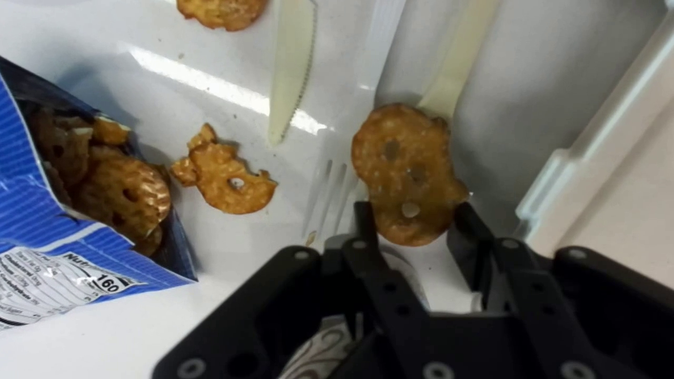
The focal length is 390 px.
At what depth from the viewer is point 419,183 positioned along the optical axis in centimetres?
15.8

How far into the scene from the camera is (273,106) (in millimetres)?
175

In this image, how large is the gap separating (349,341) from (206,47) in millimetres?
135

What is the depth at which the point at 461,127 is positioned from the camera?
0.563 ft

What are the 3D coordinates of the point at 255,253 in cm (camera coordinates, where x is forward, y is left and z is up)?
(20.5, 4.4, -3.3)

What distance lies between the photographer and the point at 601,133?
137 millimetres

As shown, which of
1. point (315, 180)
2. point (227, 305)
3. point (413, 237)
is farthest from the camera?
point (315, 180)

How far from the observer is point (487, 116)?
169 mm

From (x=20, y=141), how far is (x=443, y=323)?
6.08 inches

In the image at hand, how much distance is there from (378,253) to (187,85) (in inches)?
4.64

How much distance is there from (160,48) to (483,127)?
0.147 metres

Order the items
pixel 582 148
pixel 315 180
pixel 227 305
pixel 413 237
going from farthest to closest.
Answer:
pixel 315 180, pixel 413 237, pixel 582 148, pixel 227 305

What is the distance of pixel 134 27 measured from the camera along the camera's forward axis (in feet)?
0.555

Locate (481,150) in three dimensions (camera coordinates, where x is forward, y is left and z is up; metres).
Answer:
(0.174, -0.064, 0.018)

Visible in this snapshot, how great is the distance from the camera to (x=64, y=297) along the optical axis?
0.646 ft

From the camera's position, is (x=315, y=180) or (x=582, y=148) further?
(x=315, y=180)

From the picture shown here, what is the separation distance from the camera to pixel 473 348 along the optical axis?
86 mm

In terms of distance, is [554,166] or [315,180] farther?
[315,180]

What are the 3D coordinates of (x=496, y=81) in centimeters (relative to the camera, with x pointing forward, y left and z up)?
(16.3, -6.6, 4.7)

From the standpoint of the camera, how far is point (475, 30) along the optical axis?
0.499 ft

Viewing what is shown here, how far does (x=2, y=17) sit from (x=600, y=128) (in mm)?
252

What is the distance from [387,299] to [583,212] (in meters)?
0.134

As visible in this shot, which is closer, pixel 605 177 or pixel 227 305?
pixel 227 305
